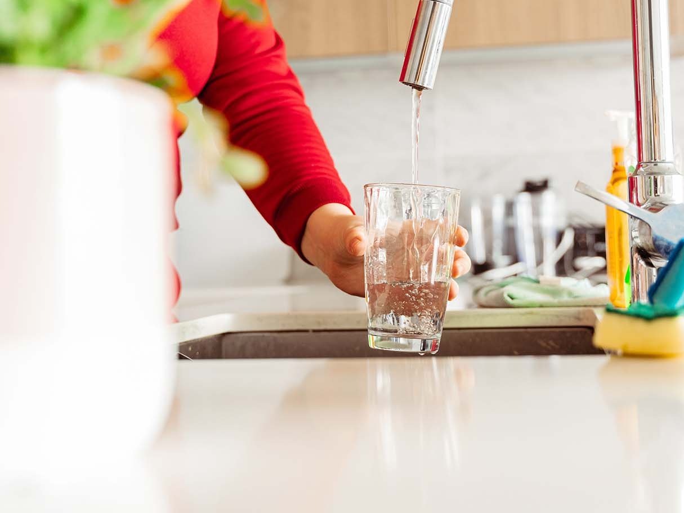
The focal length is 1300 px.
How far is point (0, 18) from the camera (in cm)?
78.0
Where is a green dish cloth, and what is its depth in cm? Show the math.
Location: (541, 293)
Edge pixels: (473, 293), (608, 293)
Size in the image = 608 - 473 = 135 px
True size ≈ 16.5 cm
Distance from the camera = focal length * true size / size in the image = 1300 * 16.5 / 135 = 158.9 cm
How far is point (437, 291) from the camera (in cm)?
114.1
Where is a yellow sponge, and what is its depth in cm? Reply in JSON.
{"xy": [656, 330], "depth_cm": 100.2}
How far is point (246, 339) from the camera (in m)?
1.557
